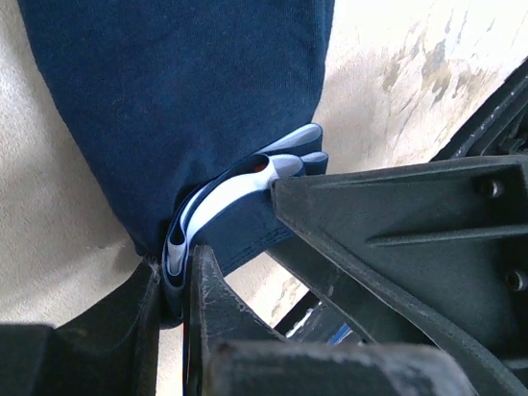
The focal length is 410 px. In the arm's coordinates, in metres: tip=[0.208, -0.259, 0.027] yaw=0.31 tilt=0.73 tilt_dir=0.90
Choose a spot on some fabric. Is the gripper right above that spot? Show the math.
Fabric: at (179, 37)
Where the gripper would land: (154, 229)
Error right in the picture ≈ 0.005 m
Error up in the picture ≈ 0.073 m
Picture right, in the arm's axes = (cos(yaw), sin(yaw)) = (cos(0.31), sin(0.31)) = (0.952, 0.305)
Picture up, in the arm's axes = (-sin(yaw), cos(yaw)) = (-0.305, 0.952)
Move = error right * picture right + error up * picture up = 0.005 * (0.952, 0.305) + 0.073 * (-0.305, 0.952) = (-0.018, 0.071) m
Target = tip + move = (0.208, -0.259) + (-0.018, 0.071) = (0.190, -0.188) m
Length of the move = sqrt((-0.018)^2 + 0.071^2) = 0.073 m
Lined up (within 0.02 m)? 0.073 >= 0.02, so no
